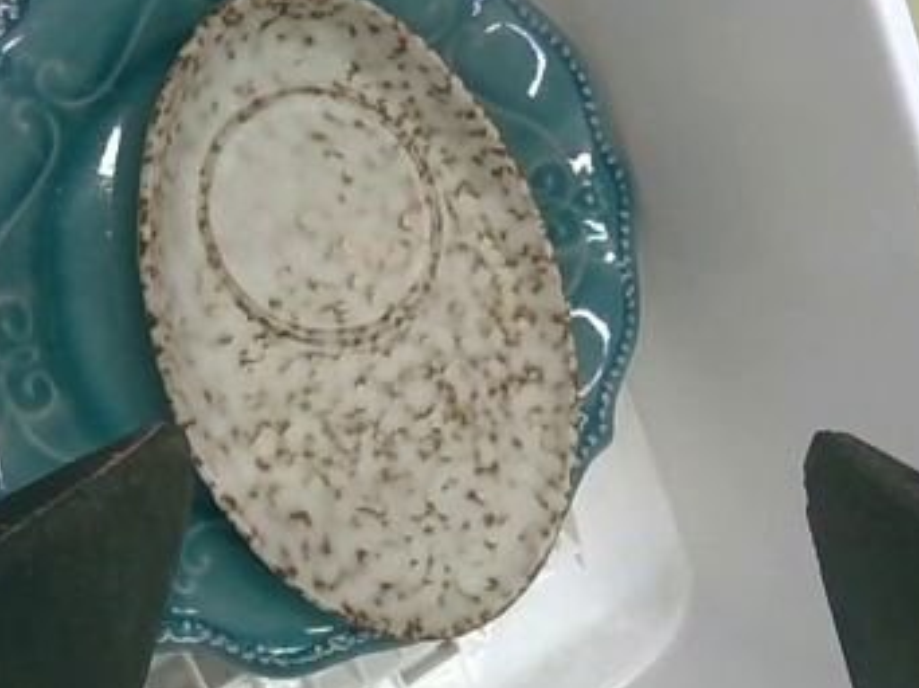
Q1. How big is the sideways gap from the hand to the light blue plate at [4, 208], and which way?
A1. Roughly 4.4 inches to the left.

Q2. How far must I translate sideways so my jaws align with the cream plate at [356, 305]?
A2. That's 1.5 inches to the left.

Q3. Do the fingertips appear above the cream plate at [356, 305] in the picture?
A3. No.

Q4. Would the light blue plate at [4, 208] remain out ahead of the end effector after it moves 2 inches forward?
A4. yes

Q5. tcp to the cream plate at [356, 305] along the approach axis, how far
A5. Close to 3.9 inches.

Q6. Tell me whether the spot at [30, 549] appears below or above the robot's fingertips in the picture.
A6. In the picture, the spot at [30, 549] is below the robot's fingertips.

